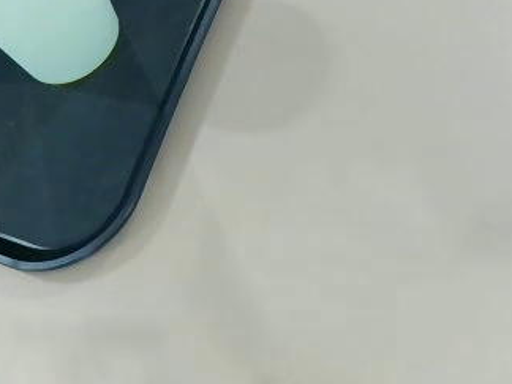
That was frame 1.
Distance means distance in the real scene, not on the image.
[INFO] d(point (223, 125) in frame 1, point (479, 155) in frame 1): 14.1 cm
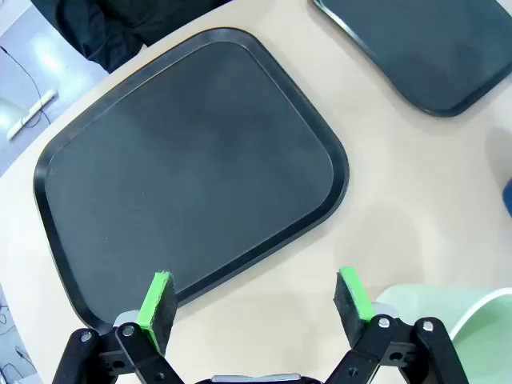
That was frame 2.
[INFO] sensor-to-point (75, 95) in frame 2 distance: 142.4 cm
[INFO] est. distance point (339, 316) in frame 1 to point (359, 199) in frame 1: 6.1 cm
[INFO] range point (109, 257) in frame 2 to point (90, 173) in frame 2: 10.5 cm
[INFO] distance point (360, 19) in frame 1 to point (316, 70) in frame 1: 4.5 cm
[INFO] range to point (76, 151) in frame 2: 32.0 cm
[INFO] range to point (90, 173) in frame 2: 31.2 cm
